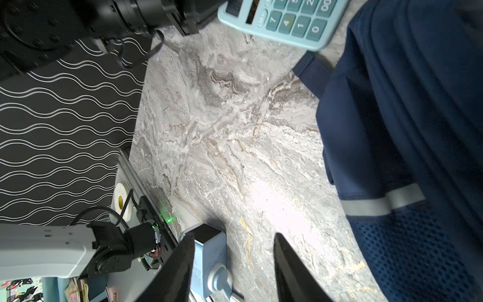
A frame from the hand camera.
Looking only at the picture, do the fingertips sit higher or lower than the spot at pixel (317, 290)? Higher
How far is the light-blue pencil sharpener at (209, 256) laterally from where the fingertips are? 1.6 inches left
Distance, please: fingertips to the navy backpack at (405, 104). About 5.2 inches
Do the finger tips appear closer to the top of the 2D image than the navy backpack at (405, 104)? No
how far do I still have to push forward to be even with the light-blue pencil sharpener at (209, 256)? About 3.7 inches
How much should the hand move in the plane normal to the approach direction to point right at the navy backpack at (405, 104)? 4.2 inches right, 2.5 inches up
